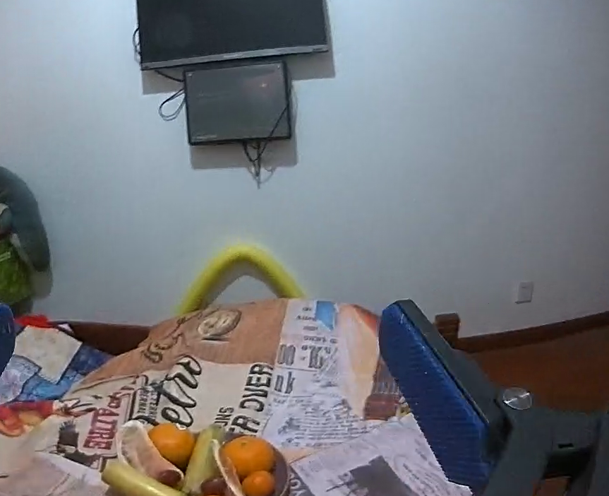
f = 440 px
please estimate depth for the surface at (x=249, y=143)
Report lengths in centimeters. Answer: Maybe 163.6 cm.
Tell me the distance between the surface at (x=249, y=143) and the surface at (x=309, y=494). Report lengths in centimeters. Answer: roughly 137.9 cm
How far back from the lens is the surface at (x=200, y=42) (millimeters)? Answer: Roughly 1467 mm.
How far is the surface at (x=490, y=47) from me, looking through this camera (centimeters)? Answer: 154.9 cm or so.
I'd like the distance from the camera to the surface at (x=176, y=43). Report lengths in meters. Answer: It's about 1.465 m away.
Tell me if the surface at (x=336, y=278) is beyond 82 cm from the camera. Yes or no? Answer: Yes
